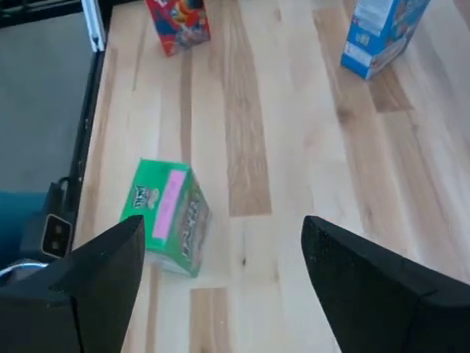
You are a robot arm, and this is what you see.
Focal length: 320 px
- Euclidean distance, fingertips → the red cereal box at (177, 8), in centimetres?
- ~40.7 centimetres
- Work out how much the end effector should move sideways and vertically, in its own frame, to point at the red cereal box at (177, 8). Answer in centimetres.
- left by 3.4 centimetres, up by 11.5 centimetres
